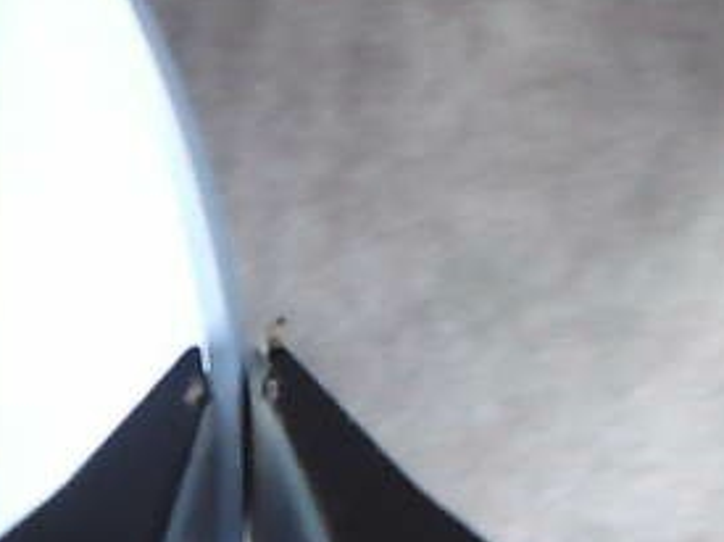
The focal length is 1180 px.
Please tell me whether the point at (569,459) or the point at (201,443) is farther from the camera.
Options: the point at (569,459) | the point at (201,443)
the point at (569,459)
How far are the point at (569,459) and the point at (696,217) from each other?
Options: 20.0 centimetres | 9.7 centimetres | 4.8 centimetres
4.8 centimetres
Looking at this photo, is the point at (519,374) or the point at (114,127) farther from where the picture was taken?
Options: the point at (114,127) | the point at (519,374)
the point at (519,374)
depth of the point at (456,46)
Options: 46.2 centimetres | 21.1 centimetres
21.1 centimetres
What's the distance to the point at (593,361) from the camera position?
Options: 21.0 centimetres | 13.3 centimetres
21.0 centimetres
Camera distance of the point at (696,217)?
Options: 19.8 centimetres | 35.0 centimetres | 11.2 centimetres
19.8 centimetres
